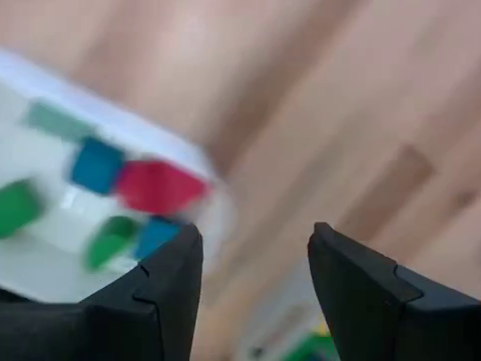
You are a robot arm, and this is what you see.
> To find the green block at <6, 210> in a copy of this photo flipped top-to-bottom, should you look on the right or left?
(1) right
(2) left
(2)
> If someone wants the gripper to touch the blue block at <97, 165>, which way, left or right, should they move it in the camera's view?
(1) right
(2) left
(2)
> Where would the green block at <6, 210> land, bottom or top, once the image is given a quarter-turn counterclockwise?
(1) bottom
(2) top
(1)
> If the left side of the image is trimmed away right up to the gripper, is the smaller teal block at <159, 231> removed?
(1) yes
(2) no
(1)
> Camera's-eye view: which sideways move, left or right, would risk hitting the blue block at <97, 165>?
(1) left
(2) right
(1)
